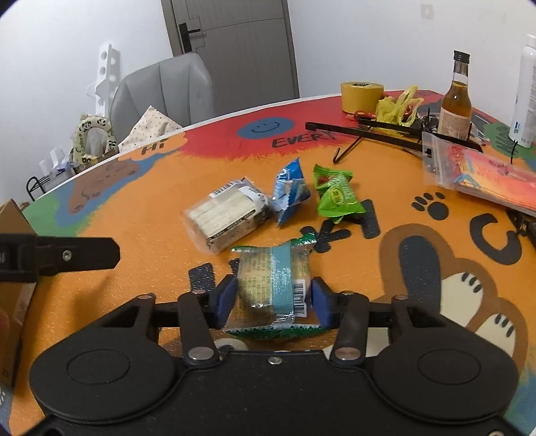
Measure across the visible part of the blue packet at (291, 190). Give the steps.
True size ≈ 3.2 cm
Opposite edges: (272, 197), (306, 185)
Size in the image = sqrt((306 - 272)^2 + (197 - 185)^2) = 36 px
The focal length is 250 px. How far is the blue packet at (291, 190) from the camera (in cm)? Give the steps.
Distance = focal length * true size / size in the image = 250 * 3.2 / 36 = 22.2 cm
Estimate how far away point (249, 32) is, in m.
1.440
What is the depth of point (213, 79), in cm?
160.9
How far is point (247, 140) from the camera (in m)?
0.375
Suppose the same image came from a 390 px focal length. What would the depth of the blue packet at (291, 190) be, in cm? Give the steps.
Distance = focal length * true size / size in the image = 390 * 3.2 / 36 = 34.7 cm
